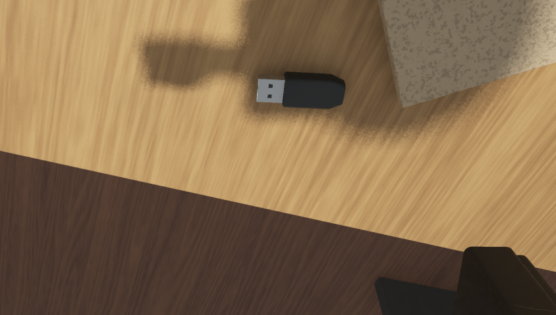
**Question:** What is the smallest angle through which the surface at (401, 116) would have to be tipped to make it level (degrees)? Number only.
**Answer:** 0

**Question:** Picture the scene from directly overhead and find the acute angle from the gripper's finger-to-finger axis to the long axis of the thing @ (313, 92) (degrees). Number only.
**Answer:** 4

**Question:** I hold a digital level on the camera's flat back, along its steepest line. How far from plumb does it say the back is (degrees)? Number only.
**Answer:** 52

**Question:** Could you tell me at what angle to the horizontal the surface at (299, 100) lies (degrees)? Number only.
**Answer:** 0

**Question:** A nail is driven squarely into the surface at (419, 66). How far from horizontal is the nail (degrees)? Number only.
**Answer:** 90

